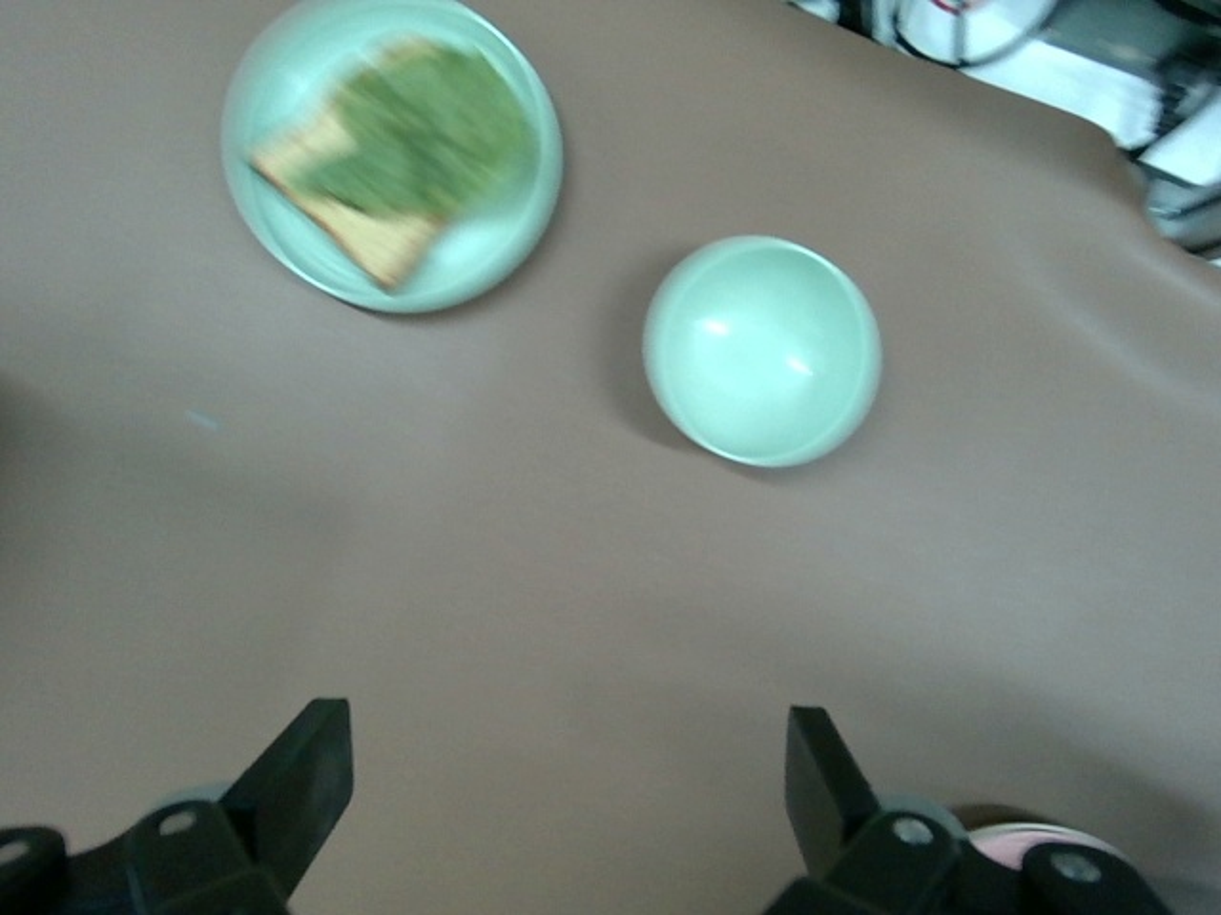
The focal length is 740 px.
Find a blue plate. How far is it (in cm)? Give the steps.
Location: (329, 39)
Edges: (224, 156), (561, 156)
Size in pixels = 561 − 224 = 337 px
Actual size ≈ 21.8 cm
Depth = focal length × actual size ÷ size in pixels = 740 × 21.8 ÷ 337 = 47.9 cm
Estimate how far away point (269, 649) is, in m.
0.47
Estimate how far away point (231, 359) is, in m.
0.47
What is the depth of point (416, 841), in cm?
48.0
